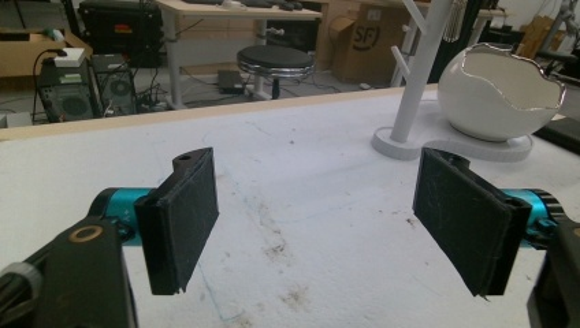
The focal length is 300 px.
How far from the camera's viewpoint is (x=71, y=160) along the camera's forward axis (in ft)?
0.903

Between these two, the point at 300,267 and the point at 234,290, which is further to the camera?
the point at 300,267

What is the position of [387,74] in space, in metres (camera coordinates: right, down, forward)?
(0.916, -0.842, 2.783)

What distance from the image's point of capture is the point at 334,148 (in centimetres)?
35.0

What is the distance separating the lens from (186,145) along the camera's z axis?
31.9 centimetres

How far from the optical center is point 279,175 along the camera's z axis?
290mm

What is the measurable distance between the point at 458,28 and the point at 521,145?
0.207 meters

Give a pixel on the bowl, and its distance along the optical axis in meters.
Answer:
(499, 96), 0.328 meters

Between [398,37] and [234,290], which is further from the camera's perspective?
[398,37]

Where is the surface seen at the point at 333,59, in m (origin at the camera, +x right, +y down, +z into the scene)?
(0.414, -1.014, 2.875)

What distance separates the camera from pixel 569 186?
1.099ft

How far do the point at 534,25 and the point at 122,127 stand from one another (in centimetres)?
474.8

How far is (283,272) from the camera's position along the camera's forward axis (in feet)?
0.648

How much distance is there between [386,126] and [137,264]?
13.72 inches

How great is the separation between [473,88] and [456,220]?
12.78 inches

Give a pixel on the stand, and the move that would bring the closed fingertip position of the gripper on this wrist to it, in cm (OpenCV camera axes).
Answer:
(426, 75), offset (13.6, -10.2, 20.3)

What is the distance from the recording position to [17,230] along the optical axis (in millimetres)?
203

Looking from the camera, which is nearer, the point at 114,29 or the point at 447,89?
the point at 447,89

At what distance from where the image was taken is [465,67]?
1.271 feet
